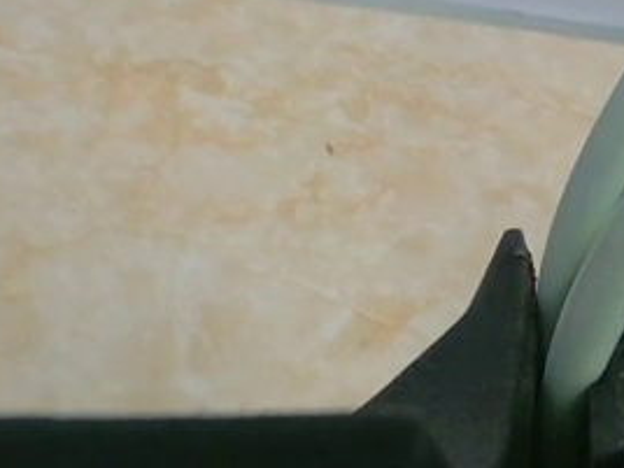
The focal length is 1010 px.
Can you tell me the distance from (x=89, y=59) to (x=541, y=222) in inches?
12.03

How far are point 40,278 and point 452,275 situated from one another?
0.233m

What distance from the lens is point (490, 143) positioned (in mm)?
707

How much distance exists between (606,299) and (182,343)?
1.641 ft

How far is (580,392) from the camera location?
0.092 meters

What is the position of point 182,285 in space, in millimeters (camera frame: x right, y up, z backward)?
(-67, -27, -600)

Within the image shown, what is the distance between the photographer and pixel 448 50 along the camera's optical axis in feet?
2.439

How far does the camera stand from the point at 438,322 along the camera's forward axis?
62.3cm

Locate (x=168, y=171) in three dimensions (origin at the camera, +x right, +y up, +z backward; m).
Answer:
(-0.080, 0.038, -0.634)

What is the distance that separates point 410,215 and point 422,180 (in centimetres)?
3.0

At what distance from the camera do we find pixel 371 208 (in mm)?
655

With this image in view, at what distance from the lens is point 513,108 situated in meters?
0.730

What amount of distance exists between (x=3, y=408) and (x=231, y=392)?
0.351 ft

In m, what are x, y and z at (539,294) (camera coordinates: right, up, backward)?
(0.024, -0.007, -0.105)

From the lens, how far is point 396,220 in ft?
2.151

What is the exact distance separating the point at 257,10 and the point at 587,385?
649mm

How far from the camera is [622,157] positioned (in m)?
0.097

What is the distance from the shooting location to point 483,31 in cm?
76.3
